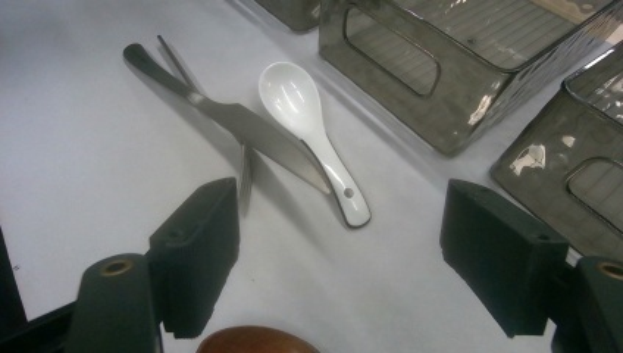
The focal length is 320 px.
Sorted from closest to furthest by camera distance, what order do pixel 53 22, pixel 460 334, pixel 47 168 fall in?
pixel 460 334 → pixel 47 168 → pixel 53 22

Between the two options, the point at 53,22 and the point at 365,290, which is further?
the point at 53,22

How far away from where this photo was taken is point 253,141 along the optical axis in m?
0.191

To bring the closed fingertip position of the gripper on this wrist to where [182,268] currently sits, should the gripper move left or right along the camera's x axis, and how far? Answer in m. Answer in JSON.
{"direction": "left", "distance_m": 0.035}

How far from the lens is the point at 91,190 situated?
201 millimetres

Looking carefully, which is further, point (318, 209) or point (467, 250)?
point (318, 209)

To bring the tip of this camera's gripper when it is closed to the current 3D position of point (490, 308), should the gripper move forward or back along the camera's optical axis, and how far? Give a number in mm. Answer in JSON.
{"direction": "back", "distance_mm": 33}

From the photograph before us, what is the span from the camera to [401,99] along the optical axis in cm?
22.7

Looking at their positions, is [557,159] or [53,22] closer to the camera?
[557,159]

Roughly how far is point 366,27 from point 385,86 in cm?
4.3

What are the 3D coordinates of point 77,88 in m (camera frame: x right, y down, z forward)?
(-0.184, -0.069, 0.249)

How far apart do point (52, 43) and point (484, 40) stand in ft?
1.286

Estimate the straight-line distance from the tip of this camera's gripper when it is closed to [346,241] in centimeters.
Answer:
8.4

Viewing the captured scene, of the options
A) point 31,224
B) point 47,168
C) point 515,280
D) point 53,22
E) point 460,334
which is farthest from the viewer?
point 53,22

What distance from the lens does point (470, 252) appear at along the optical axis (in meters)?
0.085

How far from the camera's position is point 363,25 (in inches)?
8.88

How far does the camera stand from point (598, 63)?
16.8cm

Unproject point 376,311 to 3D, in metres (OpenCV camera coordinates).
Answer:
(0.035, 0.071, 0.169)

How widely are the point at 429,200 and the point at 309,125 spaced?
0.310ft

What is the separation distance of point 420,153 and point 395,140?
0.066ft

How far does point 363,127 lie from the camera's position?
0.239 meters

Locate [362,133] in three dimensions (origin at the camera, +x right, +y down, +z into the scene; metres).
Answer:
(0.038, -0.032, 0.236)

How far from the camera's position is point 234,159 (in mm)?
219

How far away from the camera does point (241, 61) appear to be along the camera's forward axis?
0.901 ft

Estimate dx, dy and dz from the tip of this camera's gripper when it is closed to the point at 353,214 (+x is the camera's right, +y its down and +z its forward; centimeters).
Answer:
(1.7, 1.6, 8.0)

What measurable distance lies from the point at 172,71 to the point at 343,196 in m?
0.182

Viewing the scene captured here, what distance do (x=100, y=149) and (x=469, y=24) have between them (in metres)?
0.345
